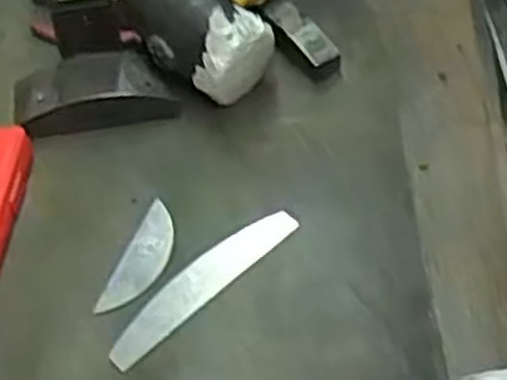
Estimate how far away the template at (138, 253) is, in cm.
58.5
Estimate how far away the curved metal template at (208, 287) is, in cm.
56.9
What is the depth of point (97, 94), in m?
0.67
